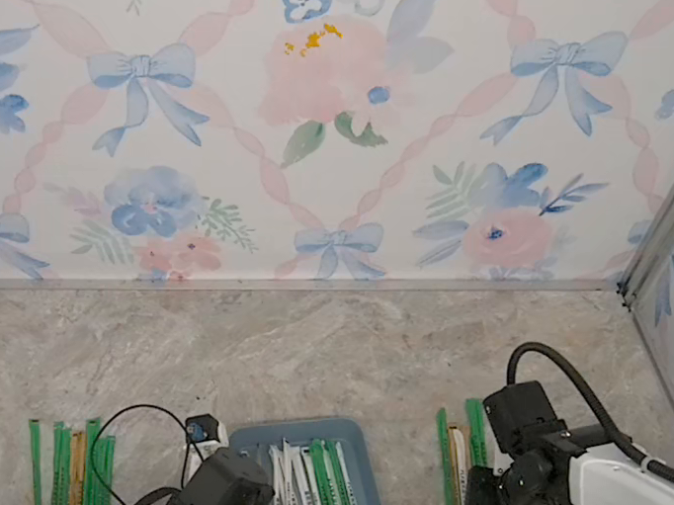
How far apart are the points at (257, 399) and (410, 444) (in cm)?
22.9
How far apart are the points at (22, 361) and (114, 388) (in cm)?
15.7
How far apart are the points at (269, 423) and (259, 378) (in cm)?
8.4
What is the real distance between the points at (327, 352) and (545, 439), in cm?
49.6
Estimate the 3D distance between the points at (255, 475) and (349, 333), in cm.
54.3
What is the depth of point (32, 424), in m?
1.065
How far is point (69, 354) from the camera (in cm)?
114.6
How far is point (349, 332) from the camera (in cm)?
118.1
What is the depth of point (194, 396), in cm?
109.7
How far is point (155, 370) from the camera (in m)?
1.130
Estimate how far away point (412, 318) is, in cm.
119.8
